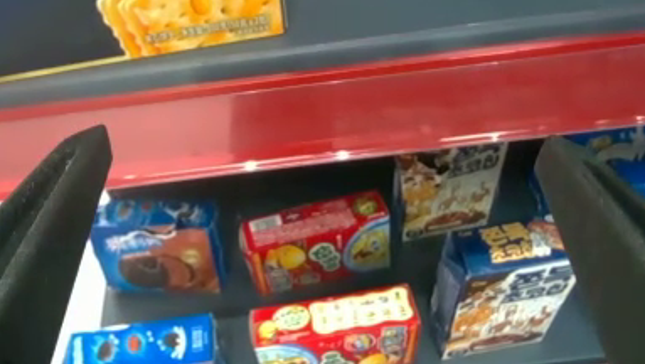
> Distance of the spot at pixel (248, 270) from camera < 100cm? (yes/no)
yes
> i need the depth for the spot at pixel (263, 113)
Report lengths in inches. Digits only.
9.0
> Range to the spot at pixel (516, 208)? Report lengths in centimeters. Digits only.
61.4
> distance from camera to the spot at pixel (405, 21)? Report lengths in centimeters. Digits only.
23.7
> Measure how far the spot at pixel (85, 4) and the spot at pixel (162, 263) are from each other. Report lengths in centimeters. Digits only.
37.8
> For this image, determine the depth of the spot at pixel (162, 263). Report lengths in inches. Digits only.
21.5
